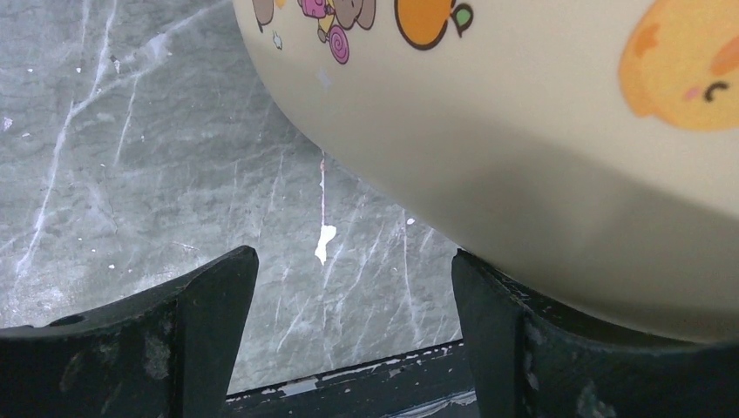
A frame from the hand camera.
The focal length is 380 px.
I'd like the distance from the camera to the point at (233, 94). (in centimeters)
26.5
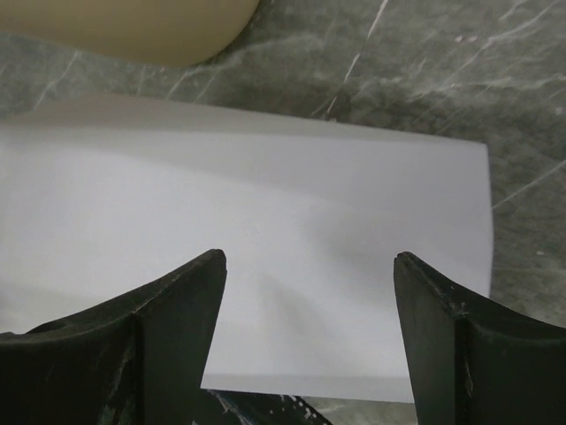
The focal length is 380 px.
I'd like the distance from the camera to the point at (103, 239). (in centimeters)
21.9
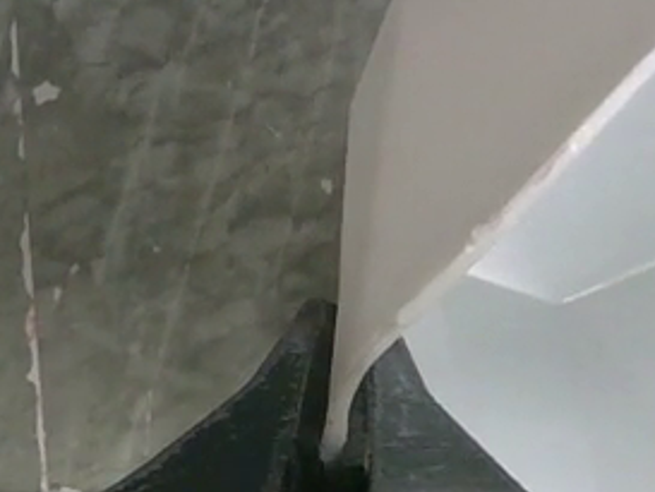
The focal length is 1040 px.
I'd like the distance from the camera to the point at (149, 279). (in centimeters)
33.9
